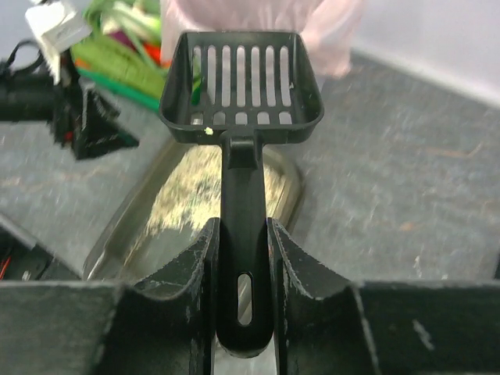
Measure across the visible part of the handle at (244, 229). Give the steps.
Real size ≈ 10.9 cm
Edge pixels: (244, 127), (244, 356)
Size in pixels = 356 - 127 = 229 px
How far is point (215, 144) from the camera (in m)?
0.188
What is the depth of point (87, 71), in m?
0.620
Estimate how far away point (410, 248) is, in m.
0.514
